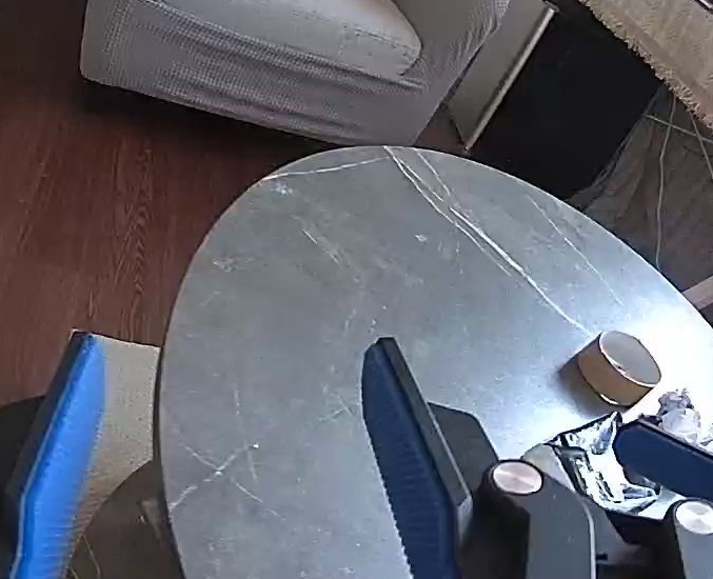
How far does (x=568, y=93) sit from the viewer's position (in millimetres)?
1629

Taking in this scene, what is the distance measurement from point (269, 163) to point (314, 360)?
3.467 ft

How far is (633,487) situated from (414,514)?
25.0 centimetres

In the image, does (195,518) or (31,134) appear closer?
(195,518)

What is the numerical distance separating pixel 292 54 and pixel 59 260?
519 mm

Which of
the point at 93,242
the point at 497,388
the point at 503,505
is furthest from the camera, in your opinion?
the point at 93,242

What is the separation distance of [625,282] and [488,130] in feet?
4.248

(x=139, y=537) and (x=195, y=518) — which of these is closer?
(x=195, y=518)

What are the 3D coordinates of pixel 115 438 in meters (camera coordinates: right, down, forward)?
(-0.291, 0.194, 0.755)

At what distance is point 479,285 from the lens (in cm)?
39.0

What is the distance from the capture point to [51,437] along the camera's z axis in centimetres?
8.6

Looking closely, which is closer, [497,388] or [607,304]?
[497,388]

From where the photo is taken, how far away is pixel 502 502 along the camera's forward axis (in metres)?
0.083

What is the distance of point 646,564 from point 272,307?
236 mm

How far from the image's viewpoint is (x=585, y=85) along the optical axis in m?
1.615

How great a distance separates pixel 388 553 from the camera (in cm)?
24.1

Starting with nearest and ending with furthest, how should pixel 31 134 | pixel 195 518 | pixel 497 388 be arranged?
pixel 195 518
pixel 497 388
pixel 31 134

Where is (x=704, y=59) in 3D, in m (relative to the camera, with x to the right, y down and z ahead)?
(0.708, -0.410, 1.091)

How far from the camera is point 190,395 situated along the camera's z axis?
24.7cm

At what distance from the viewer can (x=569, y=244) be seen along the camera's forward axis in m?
0.486

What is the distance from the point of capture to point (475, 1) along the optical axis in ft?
3.480

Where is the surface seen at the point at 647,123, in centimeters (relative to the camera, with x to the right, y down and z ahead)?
(87.5, -44.5, 173.3)

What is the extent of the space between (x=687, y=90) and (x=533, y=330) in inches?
39.80
